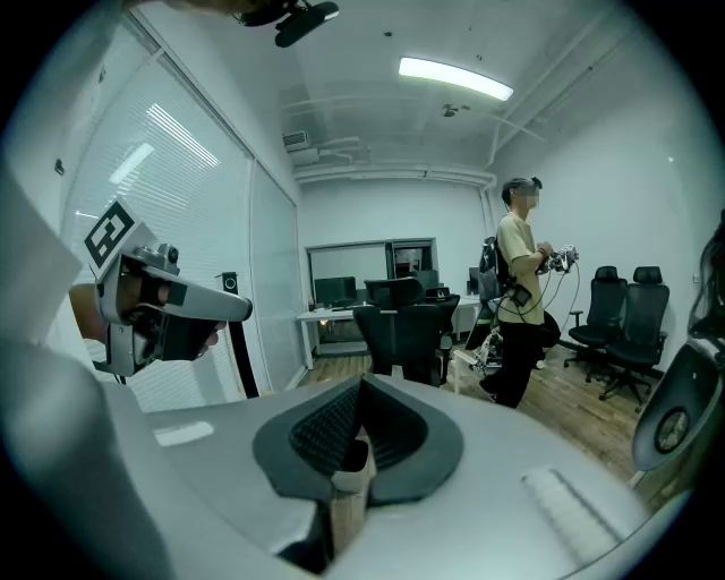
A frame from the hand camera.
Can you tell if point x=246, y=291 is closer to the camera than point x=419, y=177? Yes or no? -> Yes
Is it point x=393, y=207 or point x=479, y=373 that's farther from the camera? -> Point x=393, y=207 is further.
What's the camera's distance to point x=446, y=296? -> 1.83 meters, roughly.
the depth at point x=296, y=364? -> 2.02 meters, roughly.
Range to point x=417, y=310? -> Somewhere near 0.84 meters.
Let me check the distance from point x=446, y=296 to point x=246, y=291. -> About 1.98 meters apart.
